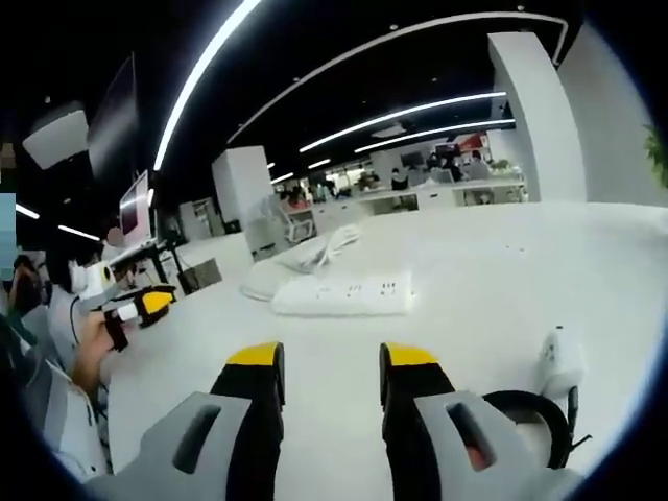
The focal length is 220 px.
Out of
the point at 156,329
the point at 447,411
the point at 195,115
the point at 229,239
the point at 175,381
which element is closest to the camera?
the point at 447,411

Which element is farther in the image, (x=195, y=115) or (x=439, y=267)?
(x=195, y=115)

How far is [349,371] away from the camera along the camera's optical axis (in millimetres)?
133

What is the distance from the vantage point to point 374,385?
0.114m

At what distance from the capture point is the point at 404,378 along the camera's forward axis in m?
0.076

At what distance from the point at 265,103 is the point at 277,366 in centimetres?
362.3

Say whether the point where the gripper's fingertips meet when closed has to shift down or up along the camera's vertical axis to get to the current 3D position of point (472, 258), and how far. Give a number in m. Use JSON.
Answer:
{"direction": "up", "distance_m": 0.046}

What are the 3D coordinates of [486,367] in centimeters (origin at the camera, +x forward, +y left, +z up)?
(9.6, -9.5, -7.1)

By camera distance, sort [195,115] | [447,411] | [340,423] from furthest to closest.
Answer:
[195,115], [340,423], [447,411]

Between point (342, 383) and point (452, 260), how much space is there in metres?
0.231

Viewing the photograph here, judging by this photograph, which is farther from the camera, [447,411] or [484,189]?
[484,189]

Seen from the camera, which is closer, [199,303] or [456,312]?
[456,312]

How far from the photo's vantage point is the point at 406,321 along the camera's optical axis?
17.3 cm

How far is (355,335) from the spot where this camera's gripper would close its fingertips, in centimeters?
4.7

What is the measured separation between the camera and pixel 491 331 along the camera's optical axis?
0.125m

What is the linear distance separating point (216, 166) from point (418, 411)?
501.3cm

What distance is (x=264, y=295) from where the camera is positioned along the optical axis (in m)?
0.303

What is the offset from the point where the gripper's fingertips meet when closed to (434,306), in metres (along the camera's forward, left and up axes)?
(0.055, -0.083, 0.005)

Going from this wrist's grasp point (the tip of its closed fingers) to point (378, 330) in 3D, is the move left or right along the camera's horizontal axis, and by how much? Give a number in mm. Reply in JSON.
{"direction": "right", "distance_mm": 28}

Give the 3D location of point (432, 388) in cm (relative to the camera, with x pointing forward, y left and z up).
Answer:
(6.5, -3.8, -5.2)

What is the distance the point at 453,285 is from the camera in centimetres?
20.9

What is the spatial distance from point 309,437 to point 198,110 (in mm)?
3651

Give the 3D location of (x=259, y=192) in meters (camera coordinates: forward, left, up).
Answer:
(4.320, 1.491, 1.225)

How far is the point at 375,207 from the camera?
2816mm

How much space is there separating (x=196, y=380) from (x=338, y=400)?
119 millimetres

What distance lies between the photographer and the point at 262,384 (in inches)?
2.78

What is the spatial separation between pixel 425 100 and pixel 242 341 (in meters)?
4.261
